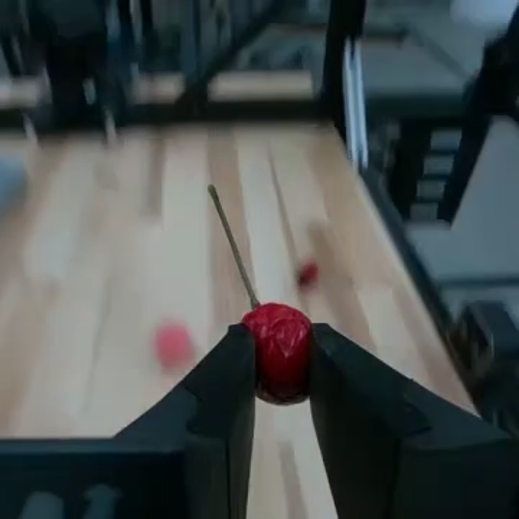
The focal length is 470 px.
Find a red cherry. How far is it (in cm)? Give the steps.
Pixel: (277, 325)
Opposite edges: (276, 303), (276, 402)
Size in pixels = 402 - 303 = 99 px
Real size ≈ 2.2 cm
Distance = focal length · real size / size in pixels = 470 · 2.2 / 99 = 10.4 cm
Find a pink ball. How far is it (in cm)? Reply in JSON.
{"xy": [170, 336], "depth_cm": 36.8}
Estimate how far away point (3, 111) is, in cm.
67.0
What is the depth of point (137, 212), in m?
0.503
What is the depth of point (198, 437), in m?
0.059
